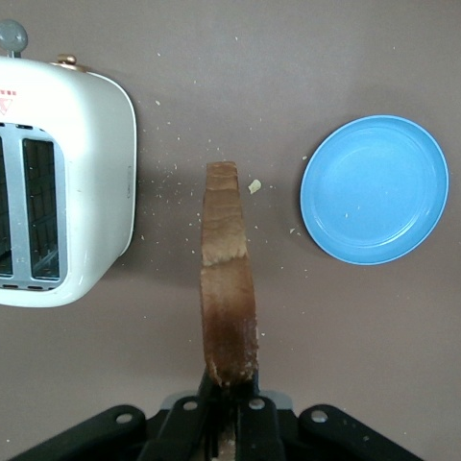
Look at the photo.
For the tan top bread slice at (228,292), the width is 1.8 cm.
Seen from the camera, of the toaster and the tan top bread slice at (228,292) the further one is the toaster.
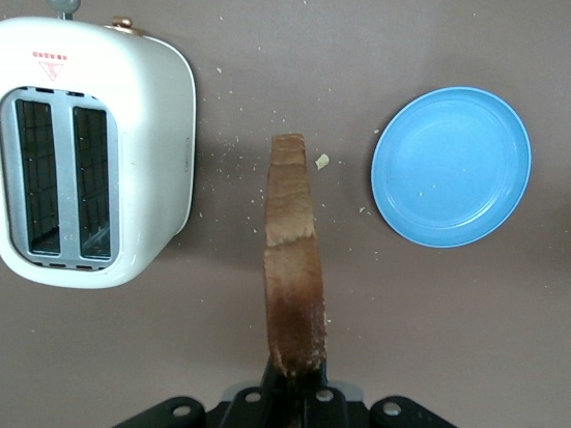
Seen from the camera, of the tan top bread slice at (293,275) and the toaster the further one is the toaster.
